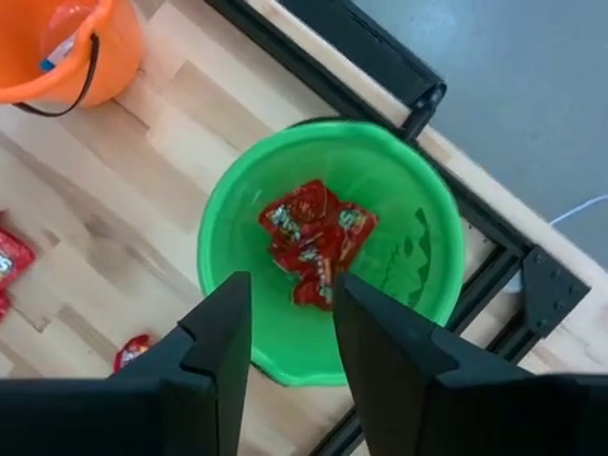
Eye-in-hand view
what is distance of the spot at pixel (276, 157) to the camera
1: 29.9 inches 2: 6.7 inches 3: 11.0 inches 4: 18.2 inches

3: 11.0 inches

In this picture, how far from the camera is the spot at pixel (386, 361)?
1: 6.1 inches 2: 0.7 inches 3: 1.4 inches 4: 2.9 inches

4: 2.9 inches

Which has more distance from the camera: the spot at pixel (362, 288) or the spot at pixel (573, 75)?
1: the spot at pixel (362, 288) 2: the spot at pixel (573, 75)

2: the spot at pixel (573, 75)

